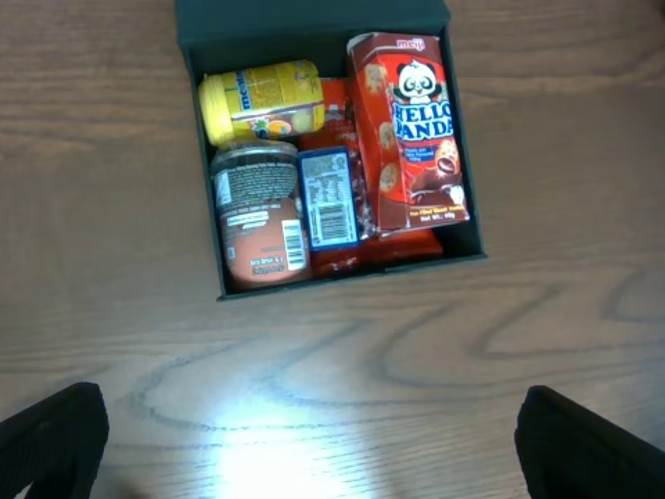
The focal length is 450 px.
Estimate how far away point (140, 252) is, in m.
0.378
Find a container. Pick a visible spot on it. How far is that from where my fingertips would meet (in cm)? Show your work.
Where the fingertips would meet: pixel (302, 408), depth ≈ 9.5 cm
Container: pixel (263, 101), depth ≈ 33.2 cm
Forward = object depth - fingertip depth = 33.2 - 9.5 = 23.7 cm
Right of the fingertips ≈ -3.1 cm
Down from the fingertips ≈ -14.3 cm
Straight-line distance = √(forward² + right² + down²) = √(23.7² + (-3.1)² + (-14.3)²) = 27.9 cm
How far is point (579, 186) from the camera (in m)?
0.430
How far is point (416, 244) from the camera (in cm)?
36.6
